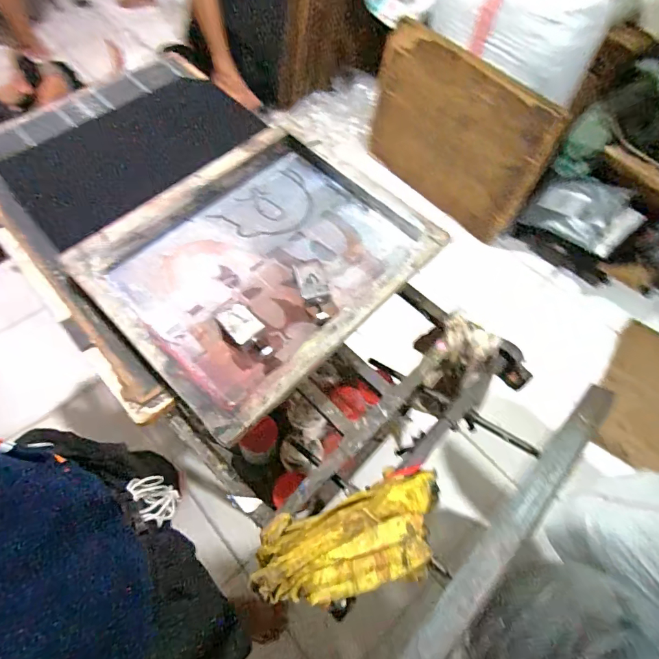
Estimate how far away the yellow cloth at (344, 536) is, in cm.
58.7
